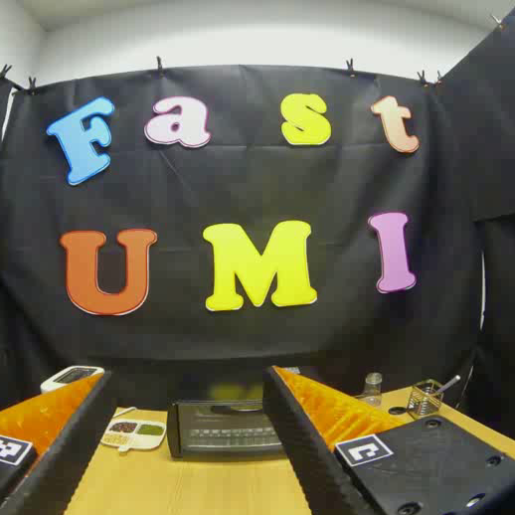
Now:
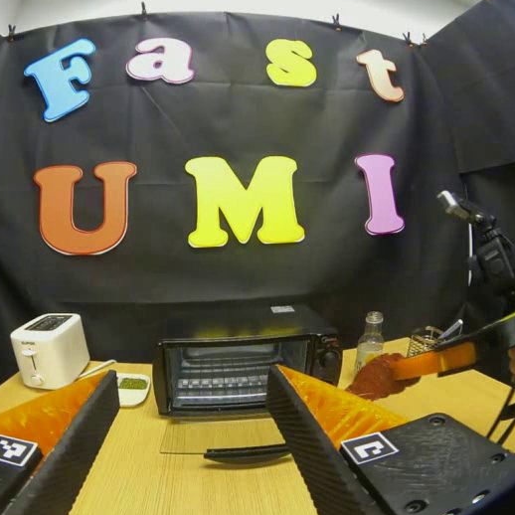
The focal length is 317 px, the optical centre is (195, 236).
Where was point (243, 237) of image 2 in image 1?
[257, 300]
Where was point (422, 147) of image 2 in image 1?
[435, 200]
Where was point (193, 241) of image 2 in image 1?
[210, 304]
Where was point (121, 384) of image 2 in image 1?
[140, 427]
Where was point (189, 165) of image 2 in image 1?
[206, 232]
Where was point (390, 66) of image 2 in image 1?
[405, 113]
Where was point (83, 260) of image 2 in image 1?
[107, 320]
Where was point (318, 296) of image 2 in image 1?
[327, 356]
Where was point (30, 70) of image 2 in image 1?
[52, 129]
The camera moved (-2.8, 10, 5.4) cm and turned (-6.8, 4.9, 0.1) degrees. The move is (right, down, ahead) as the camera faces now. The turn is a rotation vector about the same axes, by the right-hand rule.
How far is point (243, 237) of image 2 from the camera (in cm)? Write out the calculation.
In image 1: (257, 300)
Lens distortion: too large to triangulate
Depth by eye ≈ 88.6 cm
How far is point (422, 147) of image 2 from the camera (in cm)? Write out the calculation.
In image 1: (435, 200)
Lens distortion: too large to triangulate
Depth by eye ≈ 87.8 cm
